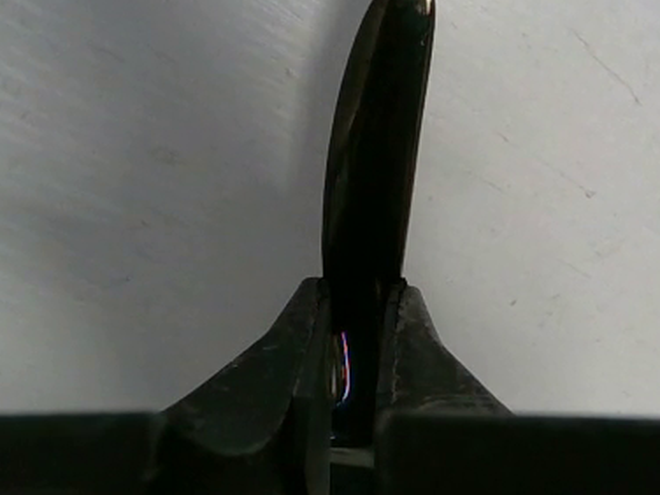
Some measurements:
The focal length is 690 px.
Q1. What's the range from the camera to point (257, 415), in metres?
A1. 0.08 metres.

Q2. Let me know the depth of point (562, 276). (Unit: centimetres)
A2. Around 18 centimetres.

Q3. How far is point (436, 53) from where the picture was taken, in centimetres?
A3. The camera is 14 centimetres from point (436, 53).

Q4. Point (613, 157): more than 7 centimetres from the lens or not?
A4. yep

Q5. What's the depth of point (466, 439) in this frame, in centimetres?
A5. Roughly 3 centimetres from the viewpoint.

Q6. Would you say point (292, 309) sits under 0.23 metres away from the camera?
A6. yep

